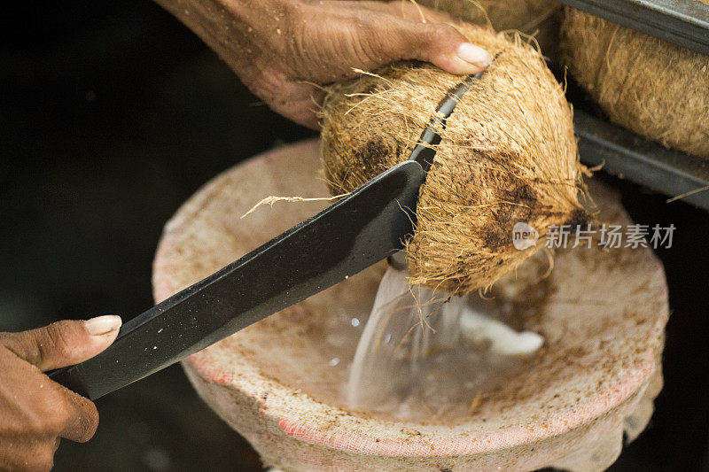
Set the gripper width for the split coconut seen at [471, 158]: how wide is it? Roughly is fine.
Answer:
approximately 131 mm
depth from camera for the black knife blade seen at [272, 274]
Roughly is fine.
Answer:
approximately 479 mm
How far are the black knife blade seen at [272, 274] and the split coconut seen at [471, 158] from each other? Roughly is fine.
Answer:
approximately 112 mm
